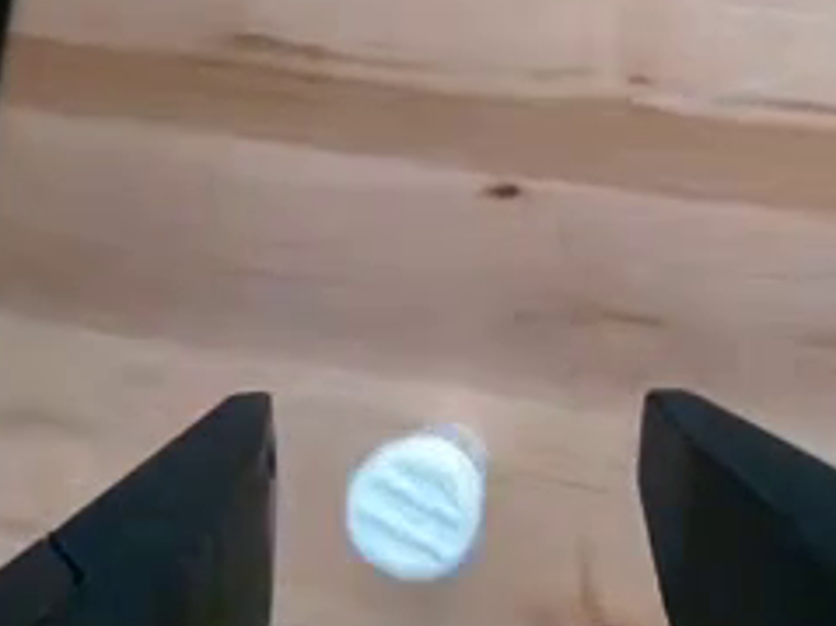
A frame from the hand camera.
Measured from the camera, the tiny white-capped bottle is 0.23 m away.
In reality, the tiny white-capped bottle is 0.03 m wide.
